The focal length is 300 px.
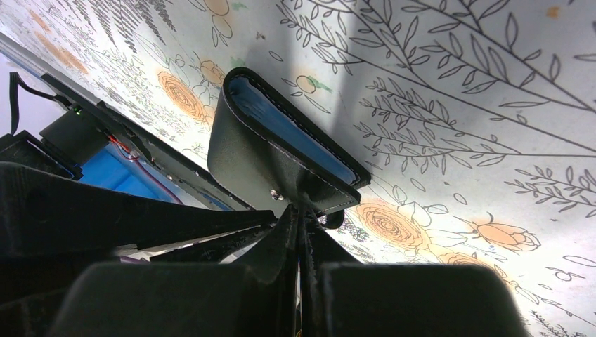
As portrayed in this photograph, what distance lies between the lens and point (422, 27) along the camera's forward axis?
7.1 centimetres

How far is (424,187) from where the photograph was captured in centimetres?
11.6

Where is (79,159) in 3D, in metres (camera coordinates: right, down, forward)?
(-0.298, -0.018, 0.405)

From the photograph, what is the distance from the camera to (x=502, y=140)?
0.265 feet

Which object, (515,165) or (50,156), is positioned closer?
(515,165)

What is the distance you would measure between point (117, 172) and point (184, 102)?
2.125 ft

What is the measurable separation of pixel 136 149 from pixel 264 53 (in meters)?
0.358

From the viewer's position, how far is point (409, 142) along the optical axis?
10.3cm

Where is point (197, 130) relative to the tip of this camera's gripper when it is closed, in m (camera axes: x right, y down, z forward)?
(-0.076, -0.049, 0.074)

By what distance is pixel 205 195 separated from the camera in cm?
38.5

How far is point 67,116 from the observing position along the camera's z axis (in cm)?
39.7

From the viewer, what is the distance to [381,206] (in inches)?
5.80

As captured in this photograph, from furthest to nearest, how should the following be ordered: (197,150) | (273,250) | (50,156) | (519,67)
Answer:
(50,156) → (197,150) → (273,250) → (519,67)

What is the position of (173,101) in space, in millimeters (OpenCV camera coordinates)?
(-87, -48, 207)

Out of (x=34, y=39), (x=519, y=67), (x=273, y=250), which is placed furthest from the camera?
(x=34, y=39)

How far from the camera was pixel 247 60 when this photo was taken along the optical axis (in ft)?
0.399

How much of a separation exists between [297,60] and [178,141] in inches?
8.16

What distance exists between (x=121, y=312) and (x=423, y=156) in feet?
0.316

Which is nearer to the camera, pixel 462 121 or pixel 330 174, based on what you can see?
pixel 462 121

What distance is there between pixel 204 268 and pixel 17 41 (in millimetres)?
519

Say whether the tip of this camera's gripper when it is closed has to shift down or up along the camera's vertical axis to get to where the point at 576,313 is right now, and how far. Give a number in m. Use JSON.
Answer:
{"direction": "down", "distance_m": 0.038}

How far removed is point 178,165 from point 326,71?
292 mm

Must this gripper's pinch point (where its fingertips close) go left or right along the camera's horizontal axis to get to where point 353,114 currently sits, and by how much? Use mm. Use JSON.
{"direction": "right", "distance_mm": 19}

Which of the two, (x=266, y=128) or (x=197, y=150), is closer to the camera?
(x=266, y=128)

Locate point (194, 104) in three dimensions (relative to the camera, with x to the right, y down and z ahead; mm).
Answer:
(-67, -42, 189)

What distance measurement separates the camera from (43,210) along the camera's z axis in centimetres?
7.3

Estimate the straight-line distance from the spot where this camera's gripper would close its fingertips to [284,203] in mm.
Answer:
18
